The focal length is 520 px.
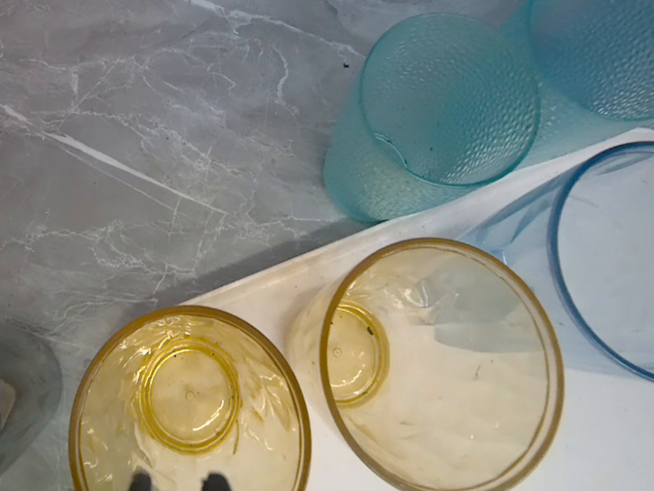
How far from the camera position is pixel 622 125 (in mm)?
274

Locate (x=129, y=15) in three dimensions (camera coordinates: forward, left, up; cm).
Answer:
(33.9, 14.0, 15.5)

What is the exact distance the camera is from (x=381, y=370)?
0.327m

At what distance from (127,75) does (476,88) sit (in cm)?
21.8

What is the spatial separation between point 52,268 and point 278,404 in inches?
7.50

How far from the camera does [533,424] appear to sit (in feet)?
0.686

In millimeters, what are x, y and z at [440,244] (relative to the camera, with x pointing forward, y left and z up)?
(206, -37, 1)

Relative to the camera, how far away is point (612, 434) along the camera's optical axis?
367mm

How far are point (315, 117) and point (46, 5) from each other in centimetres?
20.8

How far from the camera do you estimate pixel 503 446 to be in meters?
0.212

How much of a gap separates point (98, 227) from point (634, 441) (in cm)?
34.1

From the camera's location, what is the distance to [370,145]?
0.246 metres

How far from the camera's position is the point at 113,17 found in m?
0.336

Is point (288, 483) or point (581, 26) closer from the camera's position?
point (288, 483)

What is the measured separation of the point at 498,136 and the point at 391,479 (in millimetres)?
149

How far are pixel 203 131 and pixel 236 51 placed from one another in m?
0.060

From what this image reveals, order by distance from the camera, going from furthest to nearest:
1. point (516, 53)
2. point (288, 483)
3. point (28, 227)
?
point (28, 227) > point (516, 53) > point (288, 483)

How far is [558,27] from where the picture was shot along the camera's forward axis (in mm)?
272

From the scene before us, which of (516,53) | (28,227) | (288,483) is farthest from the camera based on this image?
(28,227)

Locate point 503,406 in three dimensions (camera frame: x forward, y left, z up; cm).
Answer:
(22.6, -6.2, -5.6)

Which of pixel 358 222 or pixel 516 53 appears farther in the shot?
pixel 358 222

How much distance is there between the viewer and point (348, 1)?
38.1cm

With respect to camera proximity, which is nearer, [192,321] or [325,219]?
[192,321]
